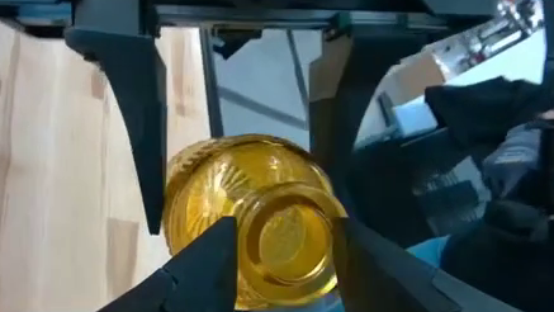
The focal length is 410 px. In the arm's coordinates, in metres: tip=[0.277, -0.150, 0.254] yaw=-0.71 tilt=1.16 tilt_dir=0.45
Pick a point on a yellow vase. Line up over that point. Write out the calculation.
Yellow vase: at (249, 178)
Where the gripper would land: (292, 236)
Gap right in the picture ≈ -0.006 m
Gap up in the picture ≈ 0.022 m
Picture right, in the arm's axes = (cos(yaw), sin(yaw)) = (cos(-0.71), sin(-0.71)) = (0.758, -0.652)
Picture up, in the arm's axes = (-sin(yaw), cos(yaw)) = (0.652, 0.758)
Move = gap right × picture right + gap up × picture up = -0.006 × (0.758, -0.652) + 0.022 × (0.652, 0.758) = (0.010, 0.021) m
New position = tip + move = (0.277, -0.150) + (0.010, 0.021) = (0.287, -0.129) m
Distance to move = √(0.010² + 0.021²) = 0.023 m
Lined up to begin with (within 0.02 m)? 0.023 ≥ 0.02, so no
